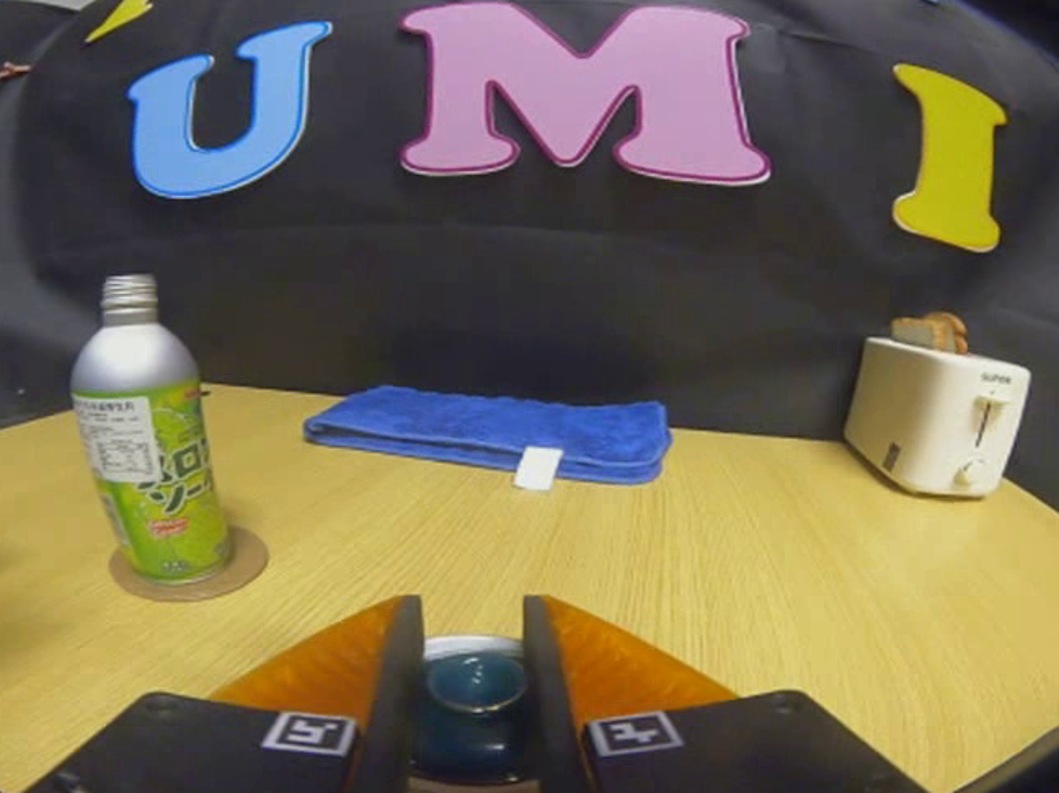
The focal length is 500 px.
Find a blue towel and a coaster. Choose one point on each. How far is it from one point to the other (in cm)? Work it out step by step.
Blue towel: at (475, 429), depth ~ 46.4 cm
Coaster: at (250, 552), depth ~ 25.5 cm
Offset across the image ~ 15.4 cm
Depth offset = 46.4 - 25.5 = 20.9 cm
Straight-line distance = sqrt(offset across the image**2 + depth offset**2) = sqrt(15.4**2 + 20.9**2) = 26.0 cm
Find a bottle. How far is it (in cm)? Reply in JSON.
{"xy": [134, 369], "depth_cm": 17.4}
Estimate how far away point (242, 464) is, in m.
0.384
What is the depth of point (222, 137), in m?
0.438
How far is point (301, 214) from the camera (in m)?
0.486
